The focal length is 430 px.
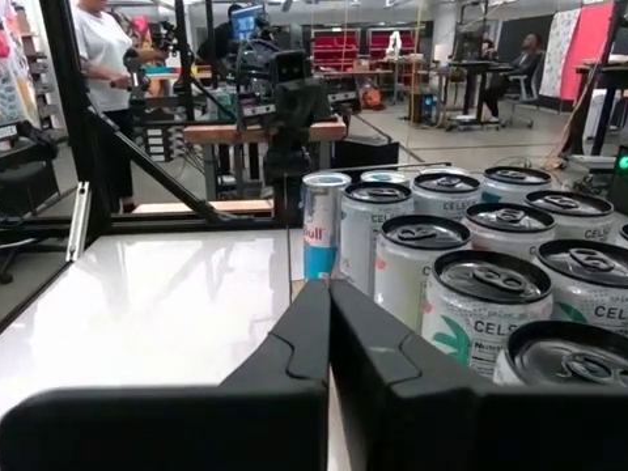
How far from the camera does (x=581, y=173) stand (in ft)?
13.26

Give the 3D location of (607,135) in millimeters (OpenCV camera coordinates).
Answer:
(2768, -945, 4190)

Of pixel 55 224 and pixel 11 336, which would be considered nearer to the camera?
pixel 11 336

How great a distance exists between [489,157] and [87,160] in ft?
12.74

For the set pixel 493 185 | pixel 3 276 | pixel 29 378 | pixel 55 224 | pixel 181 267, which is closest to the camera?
pixel 493 185

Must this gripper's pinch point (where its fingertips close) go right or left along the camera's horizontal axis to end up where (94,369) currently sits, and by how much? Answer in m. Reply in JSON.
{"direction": "left", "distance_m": 0.238}

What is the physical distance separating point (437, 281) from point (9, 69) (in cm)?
387.3

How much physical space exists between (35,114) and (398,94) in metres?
4.10

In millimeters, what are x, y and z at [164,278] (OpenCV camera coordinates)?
(-228, 65, 634)

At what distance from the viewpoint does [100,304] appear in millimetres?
561

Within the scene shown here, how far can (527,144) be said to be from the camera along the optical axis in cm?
442.3

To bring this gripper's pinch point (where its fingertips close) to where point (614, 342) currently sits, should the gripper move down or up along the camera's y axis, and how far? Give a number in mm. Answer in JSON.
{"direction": "down", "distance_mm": 21}

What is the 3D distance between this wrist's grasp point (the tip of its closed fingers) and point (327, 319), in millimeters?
28

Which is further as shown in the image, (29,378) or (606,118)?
(606,118)

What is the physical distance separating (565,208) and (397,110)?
5.63 m

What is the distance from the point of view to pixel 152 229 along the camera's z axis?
808 mm

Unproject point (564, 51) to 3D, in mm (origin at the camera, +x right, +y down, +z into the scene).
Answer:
(2830, -2082, 4991)

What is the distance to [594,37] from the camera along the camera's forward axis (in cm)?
465.4

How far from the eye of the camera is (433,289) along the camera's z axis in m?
0.21

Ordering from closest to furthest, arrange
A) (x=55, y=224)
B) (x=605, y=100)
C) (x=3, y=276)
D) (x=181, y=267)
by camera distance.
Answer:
1. (x=181, y=267)
2. (x=55, y=224)
3. (x=3, y=276)
4. (x=605, y=100)

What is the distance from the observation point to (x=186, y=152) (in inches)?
91.92

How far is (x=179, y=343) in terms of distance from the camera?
48.4 cm

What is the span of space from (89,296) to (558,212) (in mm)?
570

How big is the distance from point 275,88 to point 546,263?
0.47 m

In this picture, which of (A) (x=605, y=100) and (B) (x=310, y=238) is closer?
(B) (x=310, y=238)

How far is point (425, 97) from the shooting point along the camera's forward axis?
5.35 meters

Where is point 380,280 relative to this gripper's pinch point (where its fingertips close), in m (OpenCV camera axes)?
(0.038, 0.009, 0.160)
